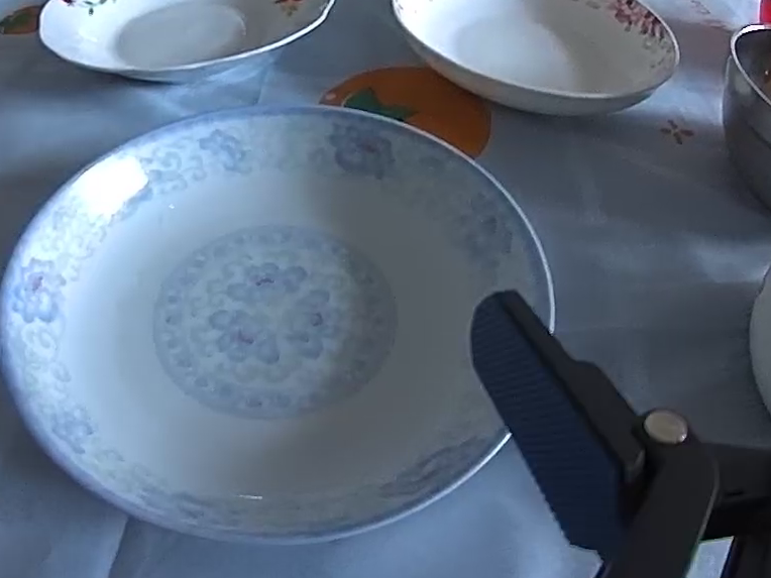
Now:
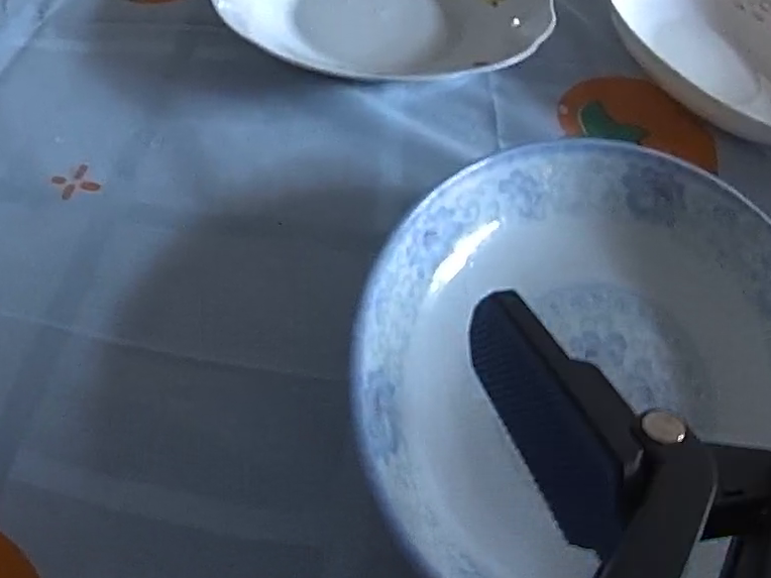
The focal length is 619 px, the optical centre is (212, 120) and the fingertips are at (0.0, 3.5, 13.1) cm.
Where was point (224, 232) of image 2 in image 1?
[9, 186]
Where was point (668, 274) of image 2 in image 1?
[369, 219]
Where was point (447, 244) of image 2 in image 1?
[144, 186]
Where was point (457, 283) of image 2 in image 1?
[152, 217]
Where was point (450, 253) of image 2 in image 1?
[147, 193]
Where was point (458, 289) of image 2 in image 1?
[152, 221]
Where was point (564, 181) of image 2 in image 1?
[268, 140]
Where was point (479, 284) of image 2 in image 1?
[175, 219]
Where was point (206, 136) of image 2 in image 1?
[17, 124]
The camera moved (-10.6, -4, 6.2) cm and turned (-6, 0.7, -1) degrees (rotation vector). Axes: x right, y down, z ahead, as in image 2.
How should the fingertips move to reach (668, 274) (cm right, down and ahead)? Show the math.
Same point in image 1: (369, 219)
Lens distortion: too large to triangulate
Depth by eye ≈ 17.4 cm
Right of the camera ≈ 16.6 cm
Down from the camera ≈ 5.6 cm
From the fingertips = (right, down, depth) − fingertips = (16.6, 5.6, 17.4) − (0.0, 3.5, 13.1) = (16.6, 2.1, 4.3) cm
Is that point where the fingertips would close? no
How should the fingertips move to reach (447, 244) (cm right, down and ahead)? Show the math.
Same point in image 1: (144, 186)
Lens distortion: noticeable, but triangulation still works here
Corrected for the turn = (144, 186) rotated by (6, -0.7, 1) degrees = (136, 120)
Shift in x = 136 − 447 = -311 px
Pixels from centre = 136 − 212 = -76 px
Depth = (focal length × move right − pixels from centre × move ahead) ÷ shift = (619 × (-10.6) − (-76) × 6.2) ÷ (-311) = (-6561.4 − (-471.2)) ÷ (-311) = -6090.2 ÷ (-311) = 19.6 cm
Right of the camera ≈ 8.0 cm
Down from the camera ≈ 4.2 cm
From the fingertips = (right, down, depth) − fingertips = (8.0, 4.2, 19.6) − (0.0, 3.5, 13.1) = (8.0, 0.7, 6.5) cm
Is that point where the fingertips would close? no
